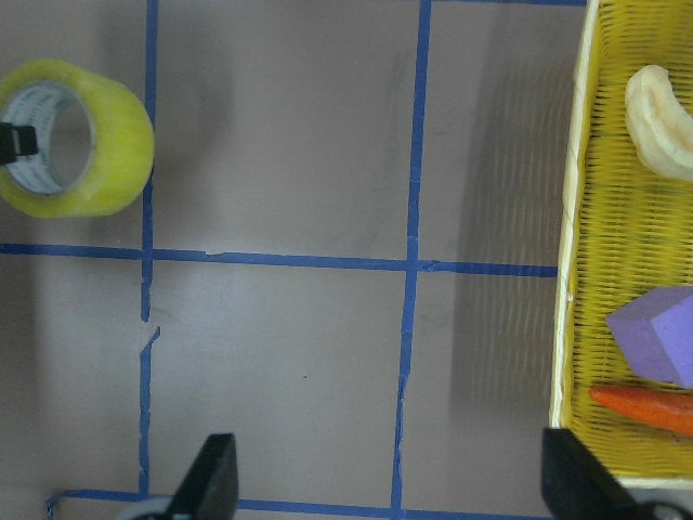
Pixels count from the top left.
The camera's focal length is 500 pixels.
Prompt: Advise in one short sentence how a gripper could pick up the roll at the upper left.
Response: Pinch the wall of the ring with one finger inside the hole and the other outside.

Prompt: Estimate the distance between the fingertips and the tape seen at (104,142). Answer in a sentence.
Response: That's about 30.8 cm.

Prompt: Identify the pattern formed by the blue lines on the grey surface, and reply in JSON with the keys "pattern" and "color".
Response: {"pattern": "grid", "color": "blue"}

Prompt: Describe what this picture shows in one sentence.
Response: A grey surface marked with a grid of blue lines holds a roll of yellowish tape on the left, while a yellow basket on the right contains a pale banana-shaped item, a purple block and an orange carrot-like item.

